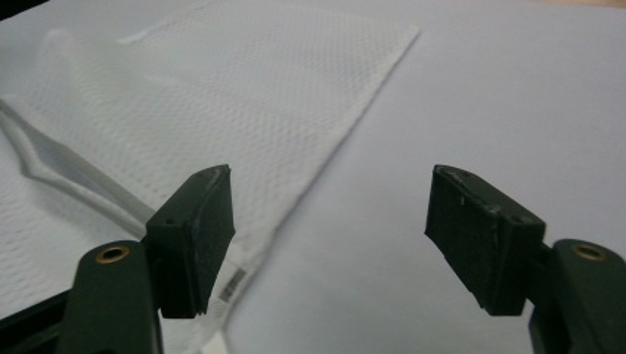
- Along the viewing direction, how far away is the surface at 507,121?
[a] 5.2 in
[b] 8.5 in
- b
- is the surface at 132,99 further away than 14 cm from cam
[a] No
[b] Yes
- b
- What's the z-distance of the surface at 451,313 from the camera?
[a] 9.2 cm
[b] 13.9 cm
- b
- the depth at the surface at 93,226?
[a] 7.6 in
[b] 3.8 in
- a
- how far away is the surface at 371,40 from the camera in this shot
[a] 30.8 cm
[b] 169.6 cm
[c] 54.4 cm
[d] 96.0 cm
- a
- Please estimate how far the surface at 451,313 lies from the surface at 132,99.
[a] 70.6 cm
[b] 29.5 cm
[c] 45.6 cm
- b
